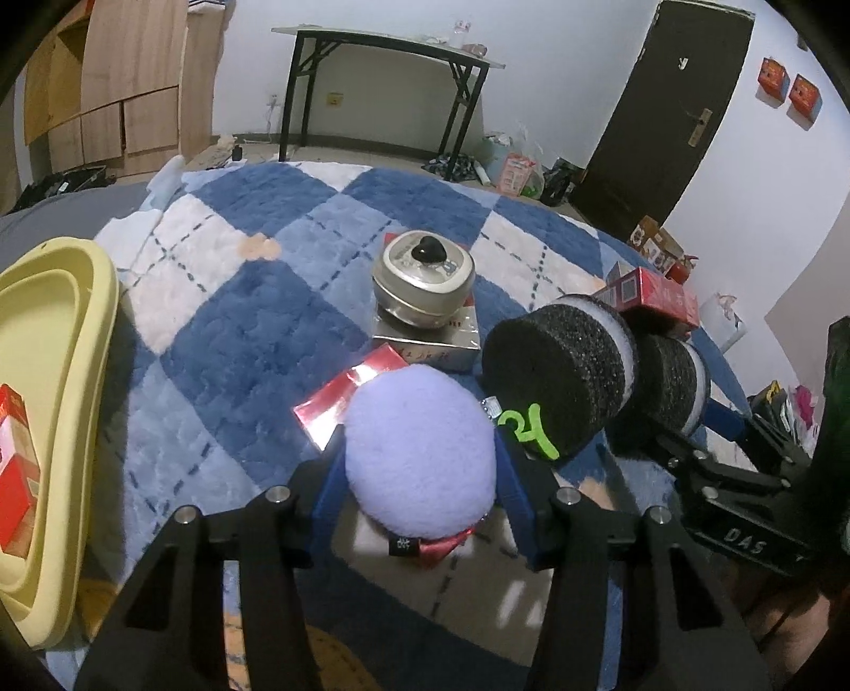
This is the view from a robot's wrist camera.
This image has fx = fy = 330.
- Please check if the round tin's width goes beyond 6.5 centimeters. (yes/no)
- no
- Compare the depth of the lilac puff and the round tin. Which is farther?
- The round tin is deeper.
